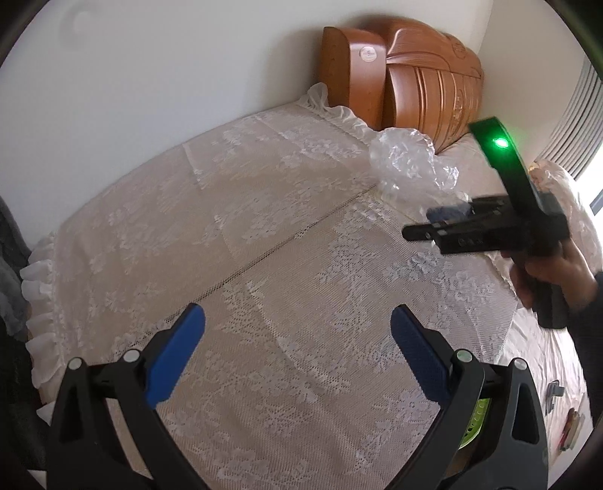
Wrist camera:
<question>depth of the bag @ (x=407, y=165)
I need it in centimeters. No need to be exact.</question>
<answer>The depth of the bag @ (x=407, y=165) is 26 cm.</answer>
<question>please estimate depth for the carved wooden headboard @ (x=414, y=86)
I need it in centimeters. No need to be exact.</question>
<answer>The carved wooden headboard @ (x=414, y=86) sits 47 cm from the camera.</answer>
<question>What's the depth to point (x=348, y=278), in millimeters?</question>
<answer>Point (x=348, y=278) lies at roughly 241 mm from the camera.</answer>
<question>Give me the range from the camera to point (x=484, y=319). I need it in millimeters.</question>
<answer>In this image, the depth of point (x=484, y=319) is roughly 214 mm.</answer>
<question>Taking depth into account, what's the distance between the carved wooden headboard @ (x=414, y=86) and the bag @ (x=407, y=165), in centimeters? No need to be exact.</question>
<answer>The straight-line distance between the carved wooden headboard @ (x=414, y=86) and the bag @ (x=407, y=165) is 44 cm.</answer>
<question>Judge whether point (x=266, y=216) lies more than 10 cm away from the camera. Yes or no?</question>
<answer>yes</answer>
